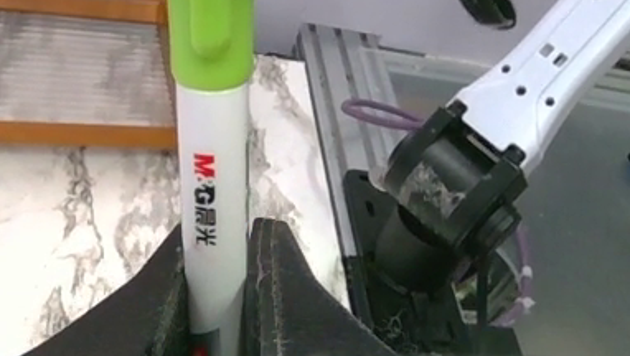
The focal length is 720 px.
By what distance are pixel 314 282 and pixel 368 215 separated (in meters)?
0.48

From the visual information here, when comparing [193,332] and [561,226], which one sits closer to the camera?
[193,332]

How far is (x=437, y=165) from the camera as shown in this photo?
0.46 m

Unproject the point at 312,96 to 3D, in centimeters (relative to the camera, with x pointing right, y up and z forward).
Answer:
(-0.4, 8.0, 69.5)

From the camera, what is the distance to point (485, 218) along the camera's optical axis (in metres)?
0.46

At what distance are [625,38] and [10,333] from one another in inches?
16.55

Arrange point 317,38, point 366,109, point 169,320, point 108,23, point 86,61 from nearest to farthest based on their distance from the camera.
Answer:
point 169,320 < point 86,61 < point 108,23 < point 366,109 < point 317,38

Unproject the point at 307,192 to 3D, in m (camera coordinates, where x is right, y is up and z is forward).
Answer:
(-0.008, -0.011, 0.600)

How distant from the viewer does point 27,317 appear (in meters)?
0.44

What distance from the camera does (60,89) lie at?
582 millimetres

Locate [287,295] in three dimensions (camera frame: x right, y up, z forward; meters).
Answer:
(-0.004, -0.016, 0.101)

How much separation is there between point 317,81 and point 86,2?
23.3cm

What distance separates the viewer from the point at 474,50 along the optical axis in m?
0.84

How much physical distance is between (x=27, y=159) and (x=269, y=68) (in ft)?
0.87

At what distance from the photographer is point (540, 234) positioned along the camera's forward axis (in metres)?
0.65

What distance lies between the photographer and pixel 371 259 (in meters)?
0.55

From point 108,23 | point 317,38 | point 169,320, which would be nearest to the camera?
point 169,320

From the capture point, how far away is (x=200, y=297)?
0.357 ft

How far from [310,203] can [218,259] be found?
0.49 m

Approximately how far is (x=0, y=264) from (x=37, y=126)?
0.11m

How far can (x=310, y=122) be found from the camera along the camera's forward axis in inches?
26.16

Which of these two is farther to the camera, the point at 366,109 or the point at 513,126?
the point at 366,109

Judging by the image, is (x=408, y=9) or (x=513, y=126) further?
(x=408, y=9)
